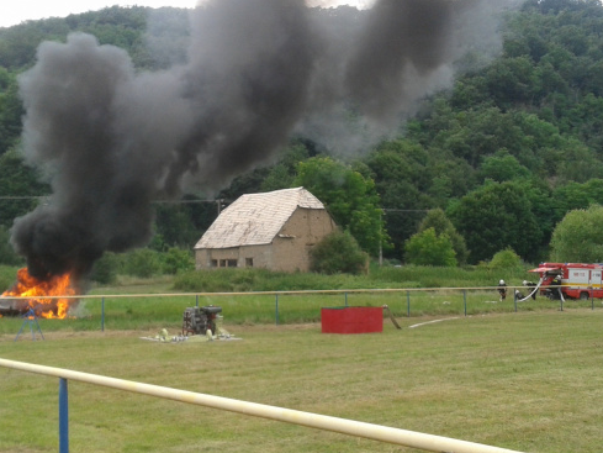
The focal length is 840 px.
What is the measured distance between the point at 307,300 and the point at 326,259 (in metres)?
23.3

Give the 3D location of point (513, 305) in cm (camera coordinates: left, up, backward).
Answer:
(-900, -335, -3561)

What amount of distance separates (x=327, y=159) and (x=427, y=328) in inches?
2043

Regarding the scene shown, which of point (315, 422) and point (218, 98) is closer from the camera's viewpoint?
point (315, 422)

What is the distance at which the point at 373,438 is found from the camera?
313 centimetres

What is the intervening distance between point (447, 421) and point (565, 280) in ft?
134

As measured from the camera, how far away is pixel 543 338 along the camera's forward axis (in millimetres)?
22187

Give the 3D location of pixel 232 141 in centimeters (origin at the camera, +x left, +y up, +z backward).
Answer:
(264, 325, -3226)

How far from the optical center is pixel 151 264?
58484mm

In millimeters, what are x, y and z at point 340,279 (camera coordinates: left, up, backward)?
(-2240, -3008, -47727)

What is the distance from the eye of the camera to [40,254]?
3243 centimetres

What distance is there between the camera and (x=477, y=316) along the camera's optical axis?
1291 inches

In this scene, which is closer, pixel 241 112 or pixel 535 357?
pixel 535 357

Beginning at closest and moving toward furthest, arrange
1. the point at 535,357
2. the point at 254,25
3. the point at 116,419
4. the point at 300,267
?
the point at 116,419, the point at 535,357, the point at 254,25, the point at 300,267

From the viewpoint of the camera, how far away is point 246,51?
30521 mm

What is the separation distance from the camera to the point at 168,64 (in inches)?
1417

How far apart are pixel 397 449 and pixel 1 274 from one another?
4088 cm

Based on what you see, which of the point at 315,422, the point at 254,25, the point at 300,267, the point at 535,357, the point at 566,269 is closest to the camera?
the point at 315,422

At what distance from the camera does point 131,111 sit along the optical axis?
32.3 meters

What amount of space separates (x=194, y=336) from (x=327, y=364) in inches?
299

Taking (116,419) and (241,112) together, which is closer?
(116,419)

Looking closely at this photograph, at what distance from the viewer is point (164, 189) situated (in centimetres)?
3346

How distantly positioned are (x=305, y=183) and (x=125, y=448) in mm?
71023
